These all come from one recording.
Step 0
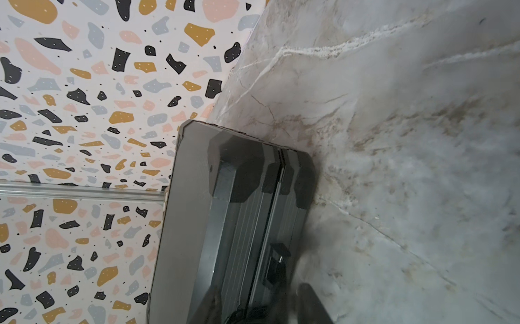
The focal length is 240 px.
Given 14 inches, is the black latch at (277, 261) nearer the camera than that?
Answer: yes
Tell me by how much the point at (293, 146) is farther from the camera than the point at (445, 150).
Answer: Around 5.1 inches deeper.
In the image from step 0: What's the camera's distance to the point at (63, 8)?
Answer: Depth: 15.2 inches.
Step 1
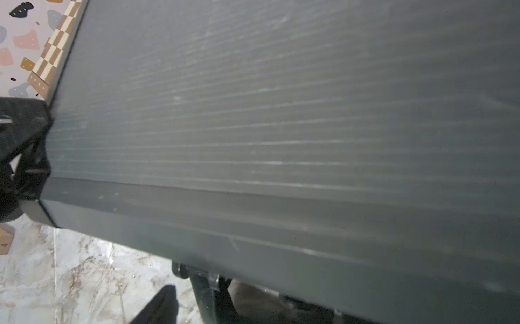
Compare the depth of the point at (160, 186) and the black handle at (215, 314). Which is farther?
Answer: The black handle at (215, 314) is more distant.
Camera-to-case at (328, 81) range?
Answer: I'd say 2.3 inches.
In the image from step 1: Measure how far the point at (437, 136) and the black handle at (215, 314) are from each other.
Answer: My estimate is 5.3 inches.
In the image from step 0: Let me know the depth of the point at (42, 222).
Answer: It's roughly 28.3 inches from the lens.
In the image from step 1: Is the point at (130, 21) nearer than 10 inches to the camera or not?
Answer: yes
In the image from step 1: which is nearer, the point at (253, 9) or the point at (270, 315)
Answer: The point at (253, 9) is the nearer one.
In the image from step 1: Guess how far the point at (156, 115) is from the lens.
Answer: It's 3.5 inches away.
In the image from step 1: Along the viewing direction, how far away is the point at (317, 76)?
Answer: Roughly 2.4 inches from the viewpoint.
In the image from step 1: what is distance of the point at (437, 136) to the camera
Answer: I'd say 1.8 inches.
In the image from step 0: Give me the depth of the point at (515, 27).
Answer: I'd say 5.1 inches.
